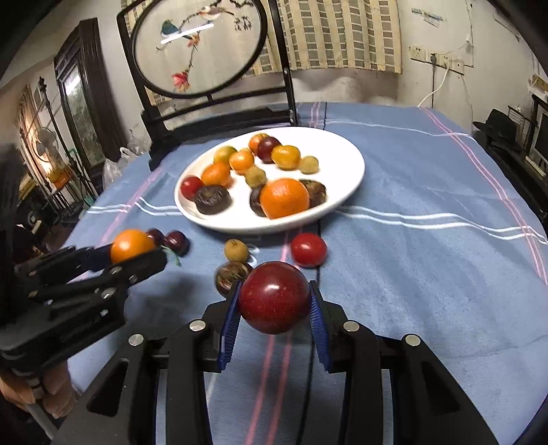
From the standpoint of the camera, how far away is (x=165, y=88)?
333 mm

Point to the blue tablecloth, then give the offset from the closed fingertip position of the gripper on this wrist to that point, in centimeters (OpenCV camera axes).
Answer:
(428, 274), offset (14.0, 0.2, 2.5)

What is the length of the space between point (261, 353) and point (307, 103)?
60.3cm

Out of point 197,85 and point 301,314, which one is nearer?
point 301,314

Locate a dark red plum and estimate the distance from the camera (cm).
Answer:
[274, 297], 9.3 cm

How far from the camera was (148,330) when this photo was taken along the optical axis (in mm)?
163

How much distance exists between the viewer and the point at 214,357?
0.06 m

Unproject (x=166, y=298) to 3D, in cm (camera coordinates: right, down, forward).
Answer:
(-11.1, 6.7, 18.8)

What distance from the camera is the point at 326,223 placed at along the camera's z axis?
0.717ft

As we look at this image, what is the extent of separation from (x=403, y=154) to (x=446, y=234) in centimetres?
18.3

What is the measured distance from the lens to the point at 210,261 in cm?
21.1

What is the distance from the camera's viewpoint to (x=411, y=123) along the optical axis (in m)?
0.38

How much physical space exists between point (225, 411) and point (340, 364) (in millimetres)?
114

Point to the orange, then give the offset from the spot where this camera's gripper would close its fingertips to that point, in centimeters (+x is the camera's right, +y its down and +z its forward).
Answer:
(132,245), offset (-10.3, -2.8, -0.3)

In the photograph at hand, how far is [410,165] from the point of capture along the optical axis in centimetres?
27.0

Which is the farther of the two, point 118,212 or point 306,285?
point 118,212

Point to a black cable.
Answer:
[311,359]

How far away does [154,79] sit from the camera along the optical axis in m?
0.31

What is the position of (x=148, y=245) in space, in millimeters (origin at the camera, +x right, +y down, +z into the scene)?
(-94, 10, 136)

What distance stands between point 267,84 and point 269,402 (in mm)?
1122

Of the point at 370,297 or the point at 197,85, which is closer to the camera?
the point at 370,297
